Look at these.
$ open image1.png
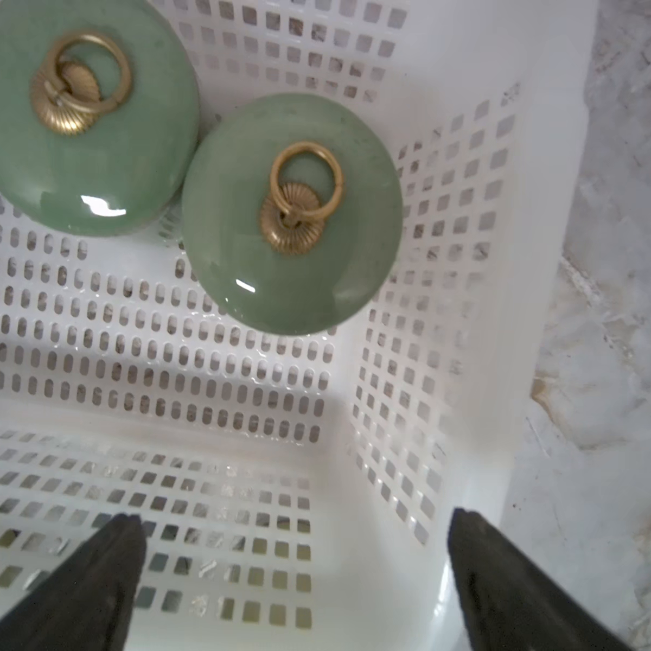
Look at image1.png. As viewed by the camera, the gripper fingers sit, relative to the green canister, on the right.
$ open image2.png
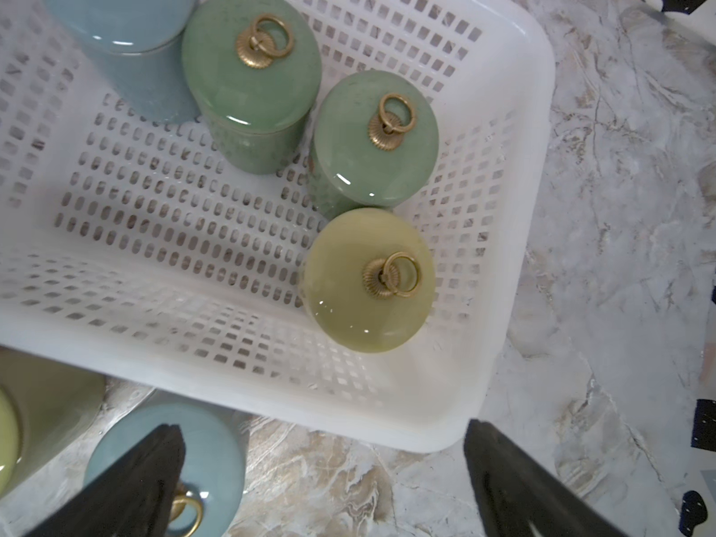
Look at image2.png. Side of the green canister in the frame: left.
